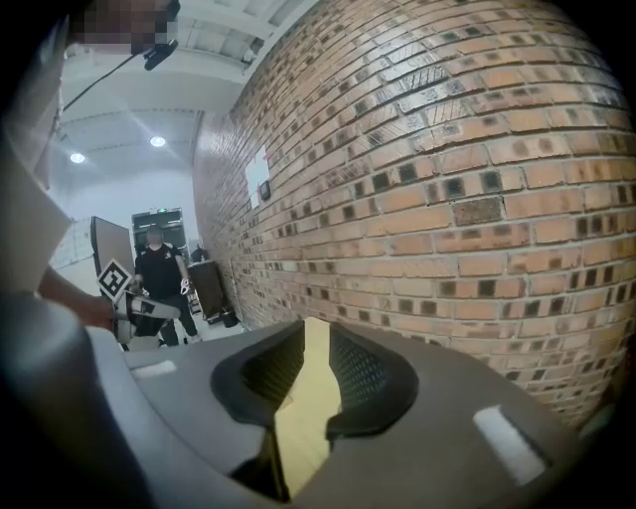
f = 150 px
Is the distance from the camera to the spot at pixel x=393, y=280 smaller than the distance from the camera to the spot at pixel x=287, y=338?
No.
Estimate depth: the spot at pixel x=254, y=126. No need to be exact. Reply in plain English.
The depth is 0.75 m.
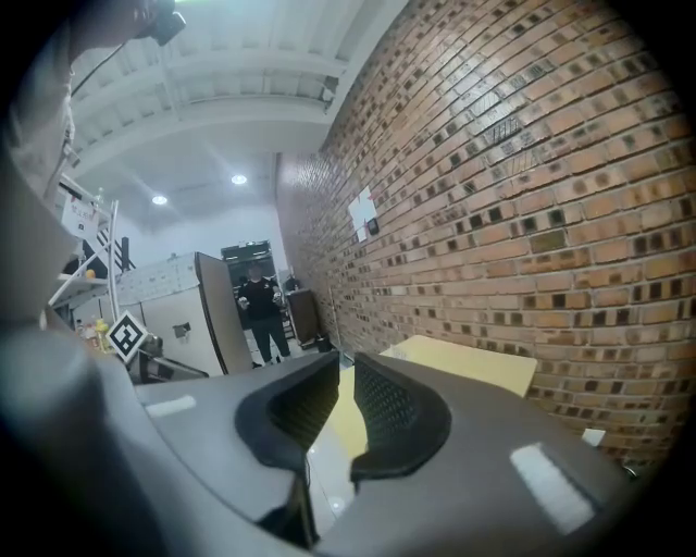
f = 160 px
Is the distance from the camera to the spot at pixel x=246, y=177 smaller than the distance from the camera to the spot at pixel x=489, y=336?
No.
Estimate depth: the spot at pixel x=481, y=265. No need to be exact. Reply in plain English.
The depth is 0.51 m.
